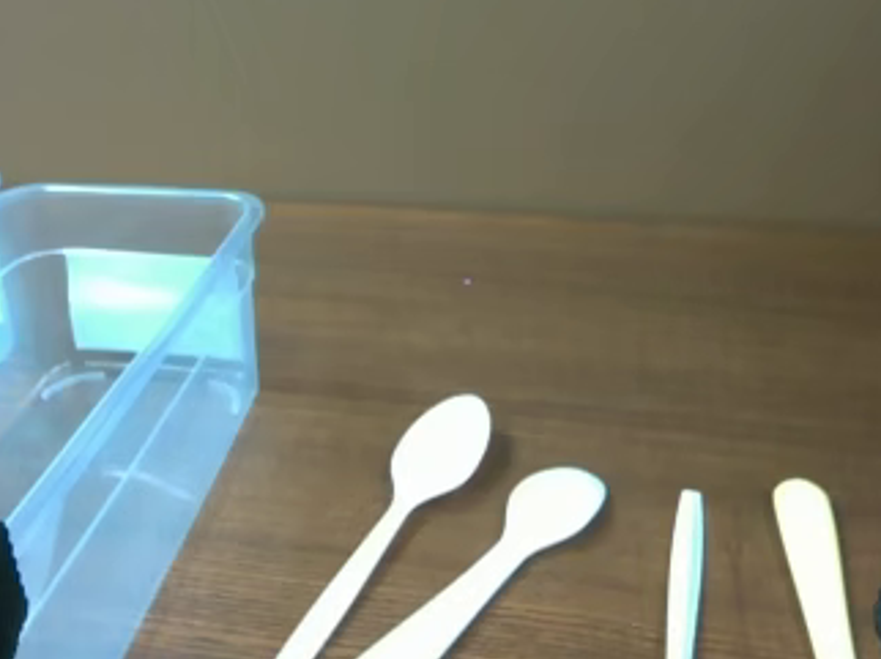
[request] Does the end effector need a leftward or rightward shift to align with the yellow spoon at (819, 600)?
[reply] Hmm, right.
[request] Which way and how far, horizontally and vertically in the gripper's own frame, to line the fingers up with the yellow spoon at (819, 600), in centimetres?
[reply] Shift 13.3 centimetres right and 18.1 centimetres down.
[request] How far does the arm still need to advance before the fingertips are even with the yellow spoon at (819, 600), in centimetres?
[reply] It's 16.6 centimetres.
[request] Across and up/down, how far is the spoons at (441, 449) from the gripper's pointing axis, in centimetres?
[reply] It's 0.5 centimetres left and 17.0 centimetres down.
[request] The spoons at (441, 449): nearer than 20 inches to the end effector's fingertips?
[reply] Yes
